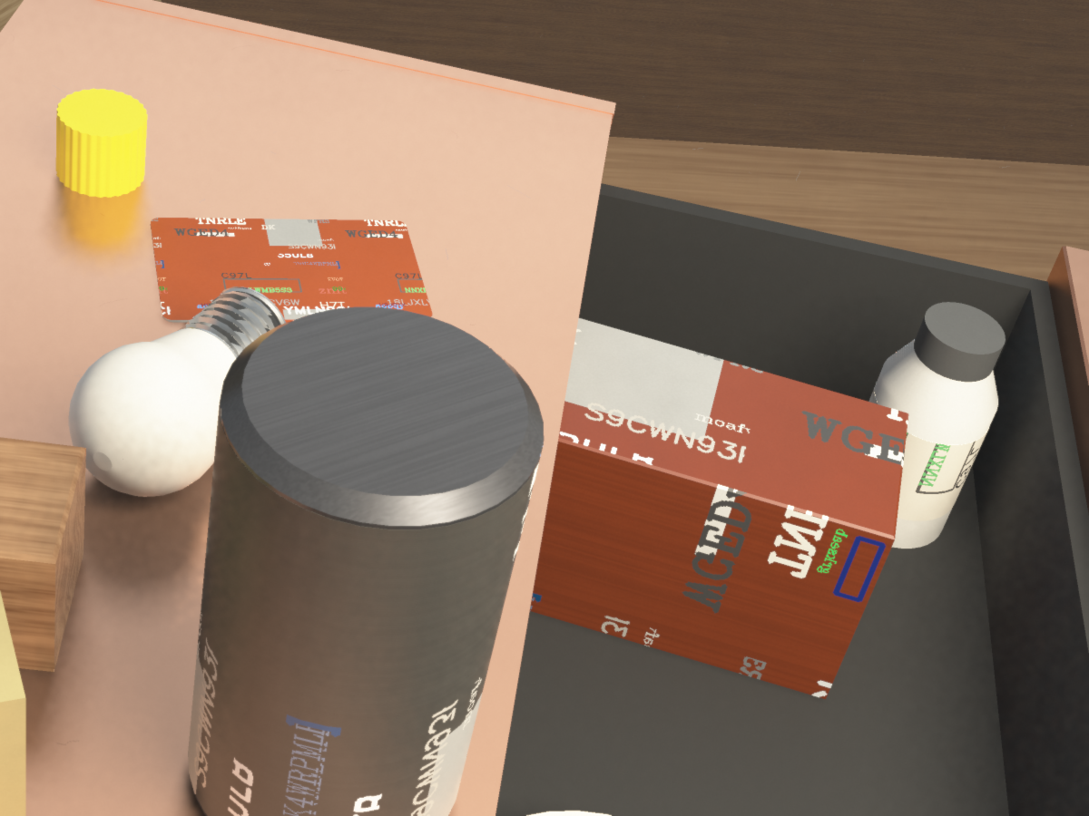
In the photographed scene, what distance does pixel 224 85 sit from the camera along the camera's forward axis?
67.0 centimetres

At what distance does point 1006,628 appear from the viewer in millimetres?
653

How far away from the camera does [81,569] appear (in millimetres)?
479

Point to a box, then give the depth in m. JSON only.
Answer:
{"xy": [716, 509], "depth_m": 0.589}

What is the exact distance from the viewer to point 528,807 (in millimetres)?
573

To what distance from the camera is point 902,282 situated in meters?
0.721

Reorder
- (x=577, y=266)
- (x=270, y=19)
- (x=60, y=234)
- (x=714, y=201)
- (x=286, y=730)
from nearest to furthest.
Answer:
1. (x=286, y=730)
2. (x=60, y=234)
3. (x=577, y=266)
4. (x=714, y=201)
5. (x=270, y=19)

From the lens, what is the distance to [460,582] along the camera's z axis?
36.3cm

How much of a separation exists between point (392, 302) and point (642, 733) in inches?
6.52

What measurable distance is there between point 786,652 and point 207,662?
275 millimetres

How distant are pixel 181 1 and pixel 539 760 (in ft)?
8.127

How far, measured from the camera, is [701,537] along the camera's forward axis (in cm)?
59.8

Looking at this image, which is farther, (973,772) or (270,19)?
(270,19)

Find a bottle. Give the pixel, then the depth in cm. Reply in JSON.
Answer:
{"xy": [940, 412], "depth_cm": 65.7}

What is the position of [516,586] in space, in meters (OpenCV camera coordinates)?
(-0.008, 0.049, 0.504)

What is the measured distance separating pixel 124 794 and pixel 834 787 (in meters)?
0.264

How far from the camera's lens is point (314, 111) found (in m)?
0.668

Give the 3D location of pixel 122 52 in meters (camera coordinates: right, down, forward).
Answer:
(-0.156, -0.132, 0.674)

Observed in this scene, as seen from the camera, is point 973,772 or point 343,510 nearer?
point 343,510
